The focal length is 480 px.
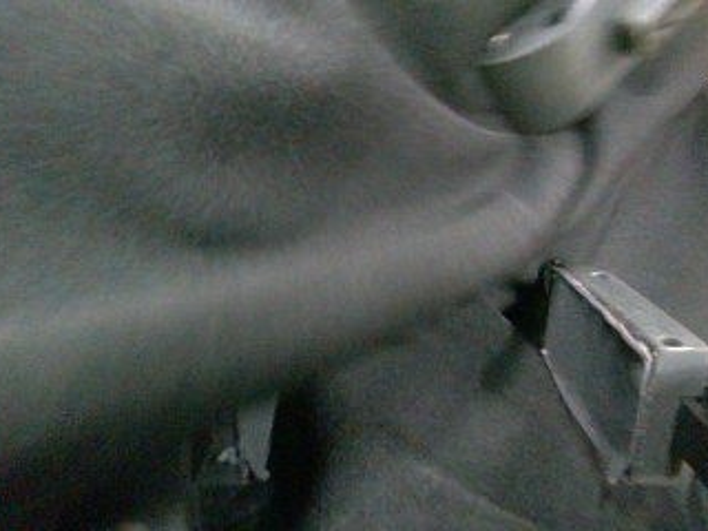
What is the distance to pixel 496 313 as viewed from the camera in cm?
12.2

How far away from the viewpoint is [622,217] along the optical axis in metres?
0.159

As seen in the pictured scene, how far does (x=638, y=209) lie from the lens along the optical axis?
0.161 m

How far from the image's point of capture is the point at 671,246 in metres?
0.157

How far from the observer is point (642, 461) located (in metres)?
0.069

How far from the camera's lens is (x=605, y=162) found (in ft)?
0.463

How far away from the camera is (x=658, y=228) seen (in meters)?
0.159

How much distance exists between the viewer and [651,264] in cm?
15.4
